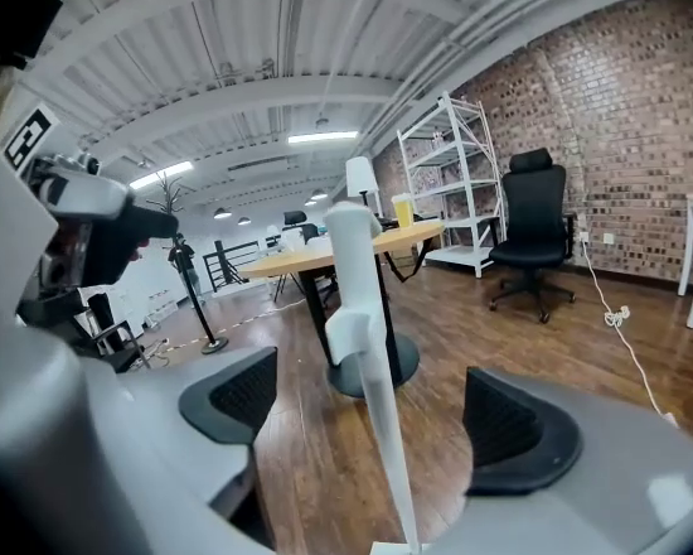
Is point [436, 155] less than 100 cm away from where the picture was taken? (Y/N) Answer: N.
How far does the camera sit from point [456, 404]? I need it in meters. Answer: 0.653 m.
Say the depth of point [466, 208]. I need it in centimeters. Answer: 217.0 cm.
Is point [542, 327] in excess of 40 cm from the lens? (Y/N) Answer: Y.
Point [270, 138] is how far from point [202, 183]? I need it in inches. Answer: 95.3 in.
